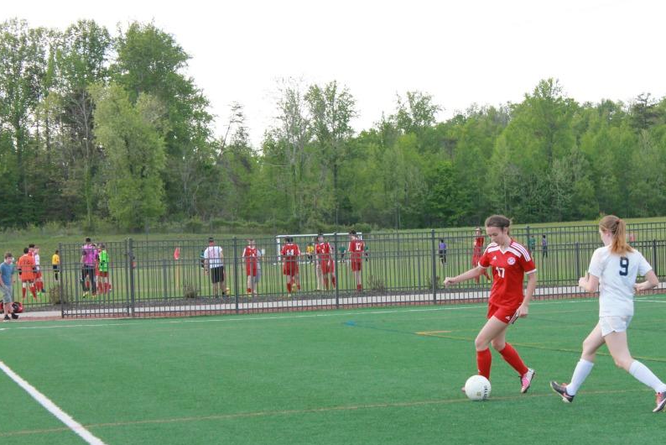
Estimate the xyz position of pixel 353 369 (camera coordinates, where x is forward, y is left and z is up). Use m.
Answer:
(11.22, -0.26, -1.83)

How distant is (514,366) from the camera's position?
8.95m

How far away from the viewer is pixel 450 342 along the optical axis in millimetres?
13949

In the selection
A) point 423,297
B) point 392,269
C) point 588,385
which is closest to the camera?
point 588,385

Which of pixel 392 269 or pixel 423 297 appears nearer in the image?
pixel 423 297

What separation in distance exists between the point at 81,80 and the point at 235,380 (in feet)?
236

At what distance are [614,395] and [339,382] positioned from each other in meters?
3.02

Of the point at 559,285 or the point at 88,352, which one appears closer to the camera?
the point at 88,352

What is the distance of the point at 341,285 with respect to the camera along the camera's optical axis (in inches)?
1135

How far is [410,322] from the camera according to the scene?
1791 cm

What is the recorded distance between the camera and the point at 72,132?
247 ft

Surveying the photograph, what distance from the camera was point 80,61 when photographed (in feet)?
255

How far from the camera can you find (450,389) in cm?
943

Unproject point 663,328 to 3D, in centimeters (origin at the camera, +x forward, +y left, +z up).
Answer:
(1520, -562, -180)

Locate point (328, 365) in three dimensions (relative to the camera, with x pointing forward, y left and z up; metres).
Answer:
(11.62, 0.06, -1.85)

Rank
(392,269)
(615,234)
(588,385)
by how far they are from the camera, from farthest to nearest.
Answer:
(392,269), (588,385), (615,234)

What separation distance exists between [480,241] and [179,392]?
1620 centimetres

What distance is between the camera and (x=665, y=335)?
14207 mm

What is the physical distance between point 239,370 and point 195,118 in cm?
7011

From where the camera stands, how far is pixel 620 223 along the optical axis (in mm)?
7845

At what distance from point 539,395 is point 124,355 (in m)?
6.91

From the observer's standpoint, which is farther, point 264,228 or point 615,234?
point 264,228

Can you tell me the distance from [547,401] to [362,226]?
61692mm
